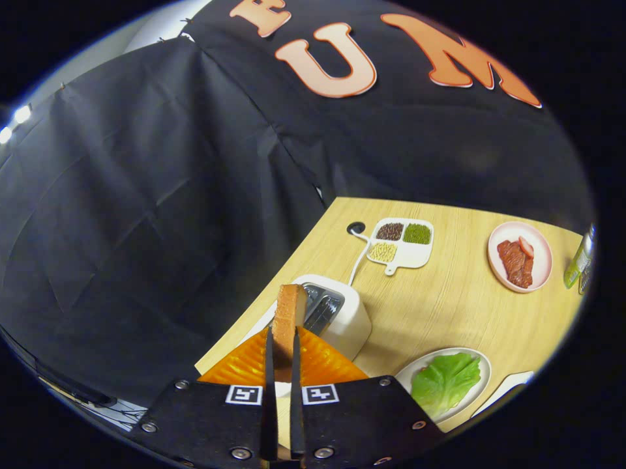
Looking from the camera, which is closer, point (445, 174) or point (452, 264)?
point (452, 264)

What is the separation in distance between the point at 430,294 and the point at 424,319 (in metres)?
0.06

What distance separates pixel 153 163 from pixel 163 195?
0.15m

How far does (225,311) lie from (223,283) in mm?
157

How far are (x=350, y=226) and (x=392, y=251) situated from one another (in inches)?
7.61

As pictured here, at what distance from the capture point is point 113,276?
1.585ft

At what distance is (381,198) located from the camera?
894 millimetres

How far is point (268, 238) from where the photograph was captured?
1.05 m

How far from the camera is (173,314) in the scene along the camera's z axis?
659 mm

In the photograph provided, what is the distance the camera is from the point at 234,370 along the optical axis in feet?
0.25

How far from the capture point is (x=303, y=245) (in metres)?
0.68

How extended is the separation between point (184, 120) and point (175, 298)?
2.704 ft

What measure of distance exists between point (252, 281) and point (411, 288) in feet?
2.49

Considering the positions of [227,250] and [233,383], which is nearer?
[233,383]

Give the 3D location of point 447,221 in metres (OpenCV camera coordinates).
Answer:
(0.377, -0.046, 0.513)

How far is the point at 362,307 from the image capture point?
283 mm

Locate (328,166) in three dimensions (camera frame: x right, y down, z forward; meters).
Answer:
(0.083, -0.369, 0.968)

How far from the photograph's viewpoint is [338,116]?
677mm

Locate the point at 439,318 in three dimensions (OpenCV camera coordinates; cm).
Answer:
(25.4, 18.0, 33.5)

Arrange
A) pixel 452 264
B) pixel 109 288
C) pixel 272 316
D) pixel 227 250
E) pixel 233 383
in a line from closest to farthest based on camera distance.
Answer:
pixel 233 383
pixel 272 316
pixel 452 264
pixel 109 288
pixel 227 250

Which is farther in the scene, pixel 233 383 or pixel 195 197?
pixel 195 197

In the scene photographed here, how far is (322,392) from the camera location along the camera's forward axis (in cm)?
6.1

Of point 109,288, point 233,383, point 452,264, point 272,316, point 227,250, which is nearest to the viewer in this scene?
point 233,383
